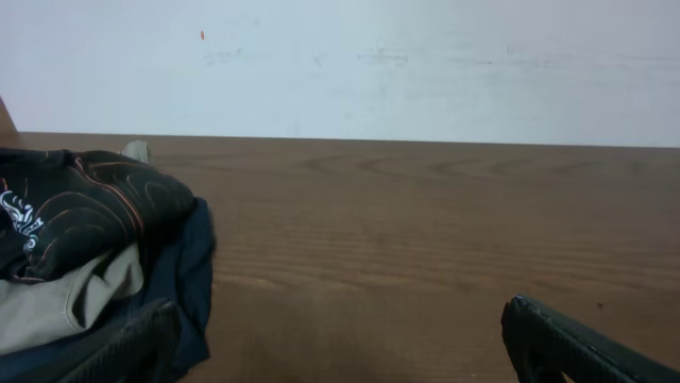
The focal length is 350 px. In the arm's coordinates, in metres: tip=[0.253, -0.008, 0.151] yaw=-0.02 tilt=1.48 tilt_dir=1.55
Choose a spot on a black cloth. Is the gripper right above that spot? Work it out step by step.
Black cloth: at (175, 253)
Spot straight below the gripper: below the picture
Offset right in the picture: about -0.147 m
Offset up in the picture: about 0.177 m
Picture right, in the arm's axes = (cos(yaw), sin(yaw)) = (cos(-0.02), sin(-0.02)) = (1.000, -0.020)
Picture up, in the arm's axes = (-sin(yaw), cos(yaw)) = (0.020, 1.000)
Move = offset right * picture right + offset up * picture up = -0.147 * (1.000, -0.020) + 0.177 * (0.020, 1.000) = (-0.143, 0.180) m
Goal = tip + move = (0.253, -0.008) + (-0.143, 0.180) = (0.110, 0.172) m
Length of the move = sqrt((-0.143)^2 + 0.180^2) = 0.230 m
Lined up (within 0.02 m)? 0.230 >= 0.02, so no
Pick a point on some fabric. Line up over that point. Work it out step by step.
Fabric: at (53, 309)
Spot straight below the gripper: below the picture
Offset right in the picture: about -0.169 m
Offset up in the picture: about 0.074 m
Picture right, in the arm's axes = (cos(yaw), sin(yaw)) = (cos(-0.02), sin(-0.02)) = (1.000, -0.020)
Picture up, in the arm's axes = (-sin(yaw), cos(yaw)) = (0.020, 1.000)
Move = offset right * picture right + offset up * picture up = -0.169 * (1.000, -0.020) + 0.074 * (0.020, 1.000) = (-0.168, 0.077) m
Goal = tip + move = (0.253, -0.008) + (-0.168, 0.077) = (0.085, 0.069) m
Length of the move = sqrt((-0.168)^2 + 0.077^2) = 0.185 m
Lined up before the move (within 0.02 m)? 0.185 >= 0.02, so no
